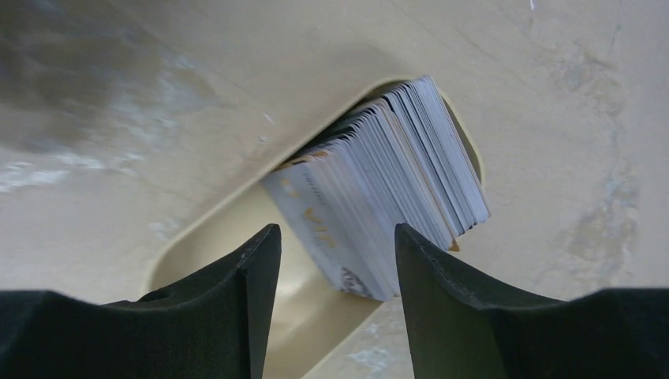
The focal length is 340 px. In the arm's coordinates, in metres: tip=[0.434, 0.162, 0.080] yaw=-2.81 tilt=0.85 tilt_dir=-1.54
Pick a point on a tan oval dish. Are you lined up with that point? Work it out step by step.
Tan oval dish: pixel (225, 233)
Spot straight below the gripper: (326, 223)
Error right in the picture: about -0.046 m
Error up in the picture: about -0.012 m
Picture right, in the arm's axes = (cos(yaw), sin(yaw)) = (cos(-2.81), sin(-2.81)) = (-0.946, -0.326)
Picture up, in the arm's axes = (-sin(yaw), cos(yaw)) = (0.326, -0.946)
Move = error right * picture right + error up * picture up = -0.046 * (-0.946, -0.326) + (-0.012) * (0.326, -0.946) = (0.040, 0.026) m
Goal = tip + move = (0.434, 0.162) + (0.040, 0.026) = (0.474, 0.188) m
Distance to move = sqrt(0.040^2 + 0.026^2) = 0.048 m
Lined up (within 0.02 m)? 0.048 >= 0.02, so no
